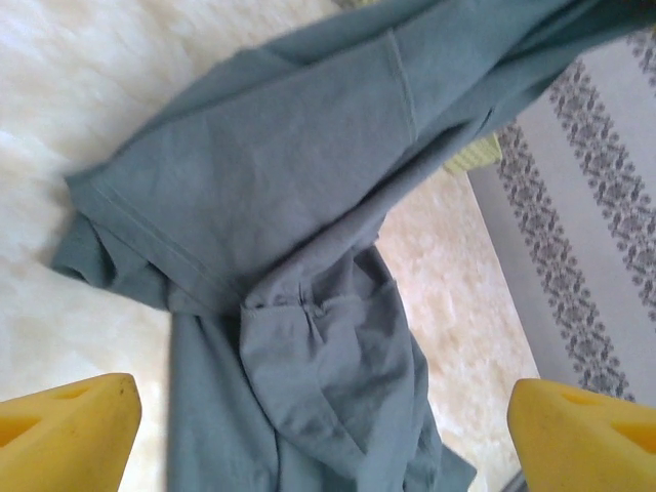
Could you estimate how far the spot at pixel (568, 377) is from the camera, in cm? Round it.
Approx. 70 cm.

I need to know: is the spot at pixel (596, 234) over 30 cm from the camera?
Yes.

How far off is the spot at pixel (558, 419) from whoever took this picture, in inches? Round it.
Approx. 3 in.

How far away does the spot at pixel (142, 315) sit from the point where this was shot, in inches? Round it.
Approx. 9 in.

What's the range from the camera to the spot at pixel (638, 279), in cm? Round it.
Approx. 65 cm.

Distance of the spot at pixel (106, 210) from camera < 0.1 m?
No.

